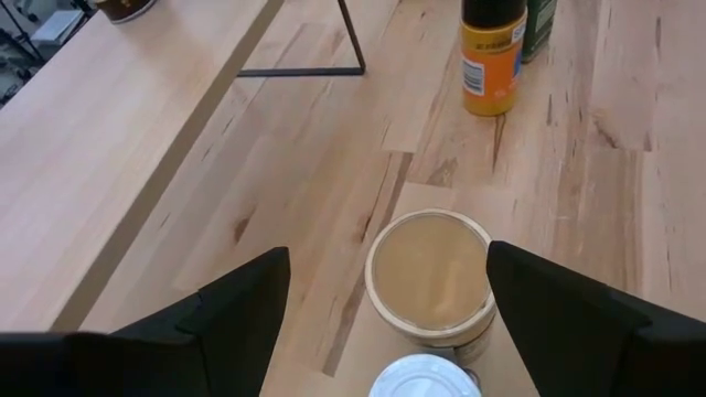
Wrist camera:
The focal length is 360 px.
Determine the axial distance between the fingertips and the white lid at (x=423, y=375). Answer in millimeters. A rough figure will do. Number only.
Answer: 8
In gripper coordinates, how is the black lid at (x=491, y=17) offset from the fingertips in millimeters? A rough figure will do. Number only. Use signs: + is right and up and forward.
Answer: (84, 93, 183)
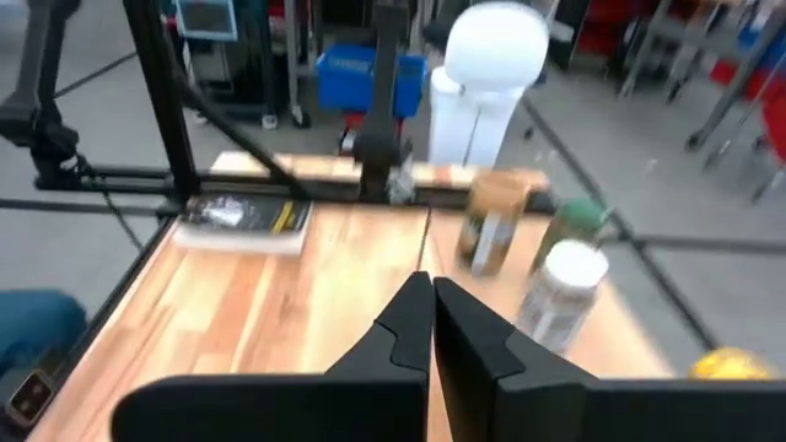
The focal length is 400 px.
Determine the axial distance between the fingertips and the tan-lidded jar at (x=498, y=190). Answer in millimeters. A rough figure will do. Number only.
Answer: 290
In gripper coordinates, how is the white-lidded jar at (x=560, y=298) offset from the fingertips in millimeters? A rough figure will do. Number only. Use signs: + is right and up and forward.
Answer: (125, -116, 189)
